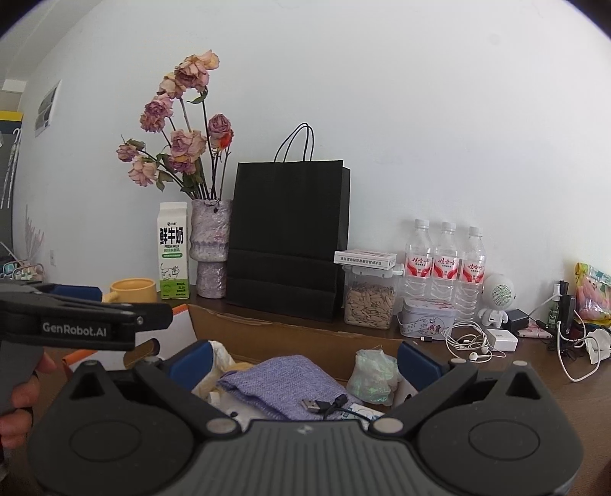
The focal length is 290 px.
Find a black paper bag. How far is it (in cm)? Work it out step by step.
Location: (291, 209)
Edge pixels: (281, 313), (295, 162)
Span in pixels = sqrt((295 - 281)^2 + (313 - 162)^2) = 152 px
Actual span: about 31.9 cm
Distance = focal length * actual span / span in pixels = 290 * 31.9 / 152 = 60.9 cm
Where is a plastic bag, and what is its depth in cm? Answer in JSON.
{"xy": [372, 383], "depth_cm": 27.3}
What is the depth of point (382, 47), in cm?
52.6
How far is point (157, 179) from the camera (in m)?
0.577
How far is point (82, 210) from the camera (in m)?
0.956
